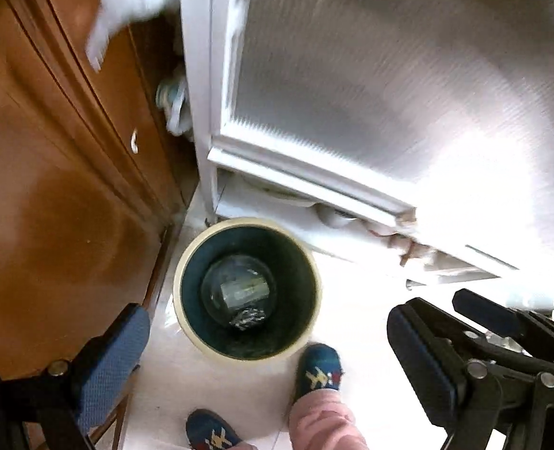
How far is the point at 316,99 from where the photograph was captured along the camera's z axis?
8.62 inches

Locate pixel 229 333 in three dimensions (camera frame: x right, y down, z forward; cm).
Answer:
(-9.5, 22.2, 56.8)

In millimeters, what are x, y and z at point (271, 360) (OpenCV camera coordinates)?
(-7, 204, 409)

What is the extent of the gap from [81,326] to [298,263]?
0.356 meters

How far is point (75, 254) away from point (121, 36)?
0.581ft

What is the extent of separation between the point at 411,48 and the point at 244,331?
571 mm

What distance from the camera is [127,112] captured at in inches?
8.32

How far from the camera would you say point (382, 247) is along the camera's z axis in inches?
24.78

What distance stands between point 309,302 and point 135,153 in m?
0.354

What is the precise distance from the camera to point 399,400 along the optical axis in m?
0.626

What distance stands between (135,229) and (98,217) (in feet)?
0.366

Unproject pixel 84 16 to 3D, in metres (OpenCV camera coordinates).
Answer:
(-0.098, -0.108, 0.098)

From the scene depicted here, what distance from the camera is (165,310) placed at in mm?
583

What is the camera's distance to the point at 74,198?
181 mm

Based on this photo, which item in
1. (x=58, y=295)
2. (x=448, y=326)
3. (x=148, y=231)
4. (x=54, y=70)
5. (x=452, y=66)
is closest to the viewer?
(x=448, y=326)

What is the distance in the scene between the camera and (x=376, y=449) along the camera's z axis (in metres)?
0.589

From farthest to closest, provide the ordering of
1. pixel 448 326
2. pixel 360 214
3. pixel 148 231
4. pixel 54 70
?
pixel 148 231 > pixel 360 214 > pixel 54 70 > pixel 448 326

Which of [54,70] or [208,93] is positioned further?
[208,93]

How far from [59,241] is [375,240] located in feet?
1.943

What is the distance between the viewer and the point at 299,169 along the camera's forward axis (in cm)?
29.7

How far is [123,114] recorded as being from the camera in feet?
0.677

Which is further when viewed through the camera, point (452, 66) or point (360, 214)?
point (360, 214)
